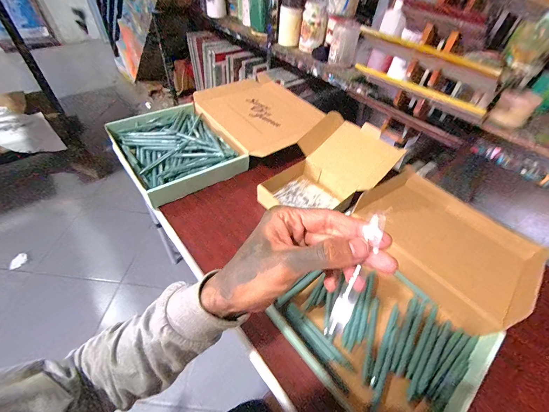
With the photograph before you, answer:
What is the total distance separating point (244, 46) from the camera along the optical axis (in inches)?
48.50

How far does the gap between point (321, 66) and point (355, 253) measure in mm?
972

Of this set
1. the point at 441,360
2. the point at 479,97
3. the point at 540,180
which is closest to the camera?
the point at 441,360

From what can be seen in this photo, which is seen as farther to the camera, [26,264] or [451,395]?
[26,264]

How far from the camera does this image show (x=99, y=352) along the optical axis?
11.38 inches

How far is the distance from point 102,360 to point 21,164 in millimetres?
1416

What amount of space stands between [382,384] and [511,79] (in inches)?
34.41

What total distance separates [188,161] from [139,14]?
1416 mm

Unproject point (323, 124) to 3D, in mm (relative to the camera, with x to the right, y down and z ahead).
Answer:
(125, -205, 654)

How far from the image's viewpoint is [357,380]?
381mm

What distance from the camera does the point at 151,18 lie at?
1372mm

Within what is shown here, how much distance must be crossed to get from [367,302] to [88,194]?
53.27 inches

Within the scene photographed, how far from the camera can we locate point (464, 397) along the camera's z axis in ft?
1.119

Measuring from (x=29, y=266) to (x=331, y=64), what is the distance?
152.4 centimetres

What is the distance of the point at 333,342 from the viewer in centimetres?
41.1

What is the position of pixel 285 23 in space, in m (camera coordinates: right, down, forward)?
(0.045, -0.744, 1.059)

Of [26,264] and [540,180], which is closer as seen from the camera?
[540,180]

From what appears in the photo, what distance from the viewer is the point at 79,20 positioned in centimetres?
202.8

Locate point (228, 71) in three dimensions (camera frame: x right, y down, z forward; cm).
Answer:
(-23.0, -67.2, 129.9)

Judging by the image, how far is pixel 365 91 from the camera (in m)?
0.888

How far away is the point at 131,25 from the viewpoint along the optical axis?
1595 millimetres

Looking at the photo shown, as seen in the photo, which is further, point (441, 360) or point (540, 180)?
point (540, 180)

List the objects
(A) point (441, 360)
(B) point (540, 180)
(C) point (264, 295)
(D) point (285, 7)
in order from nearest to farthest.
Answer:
(C) point (264, 295), (A) point (441, 360), (B) point (540, 180), (D) point (285, 7)
